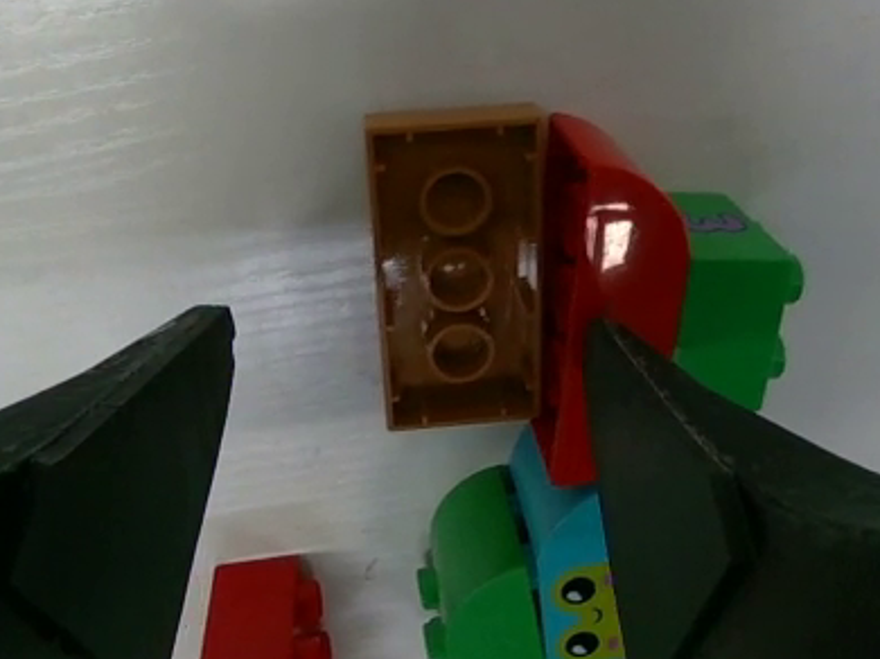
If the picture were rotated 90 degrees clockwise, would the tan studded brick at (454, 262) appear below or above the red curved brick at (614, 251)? above
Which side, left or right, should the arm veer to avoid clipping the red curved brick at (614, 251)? left
